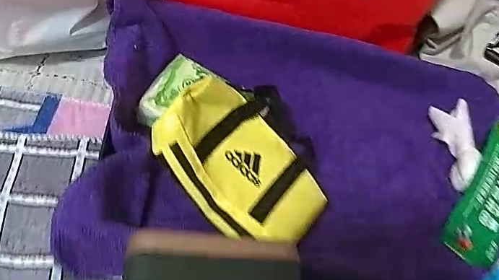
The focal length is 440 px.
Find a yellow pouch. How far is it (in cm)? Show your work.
Location: (225, 154)
Endpoints: (181, 92), (299, 237)
Size in the image = √((299 − 181)² + (237 − 92)²) = 187 px
True size ≈ 10.4 cm
Distance = focal length × true size / size in the image = 440 × 10.4 / 187 = 24.5 cm
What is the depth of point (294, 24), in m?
0.353
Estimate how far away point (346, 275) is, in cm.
22.8
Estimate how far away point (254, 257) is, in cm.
19.1
